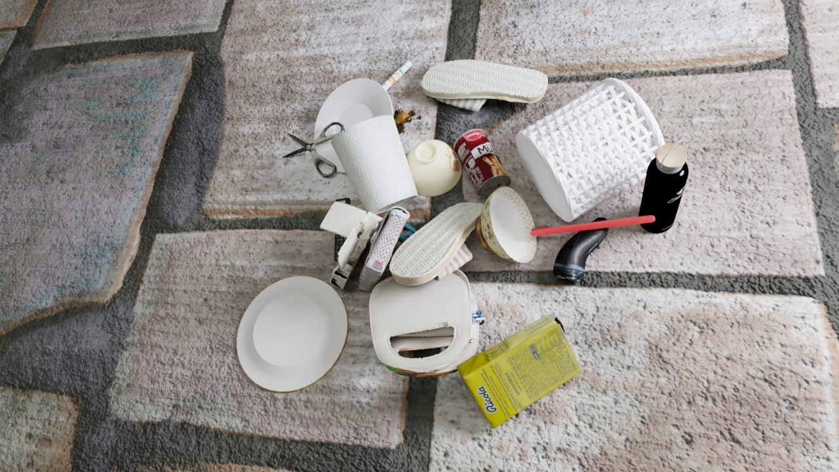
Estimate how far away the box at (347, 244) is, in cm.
110.1
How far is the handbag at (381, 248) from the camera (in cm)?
108.7
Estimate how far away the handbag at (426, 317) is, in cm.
103.7
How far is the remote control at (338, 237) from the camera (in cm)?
122.5
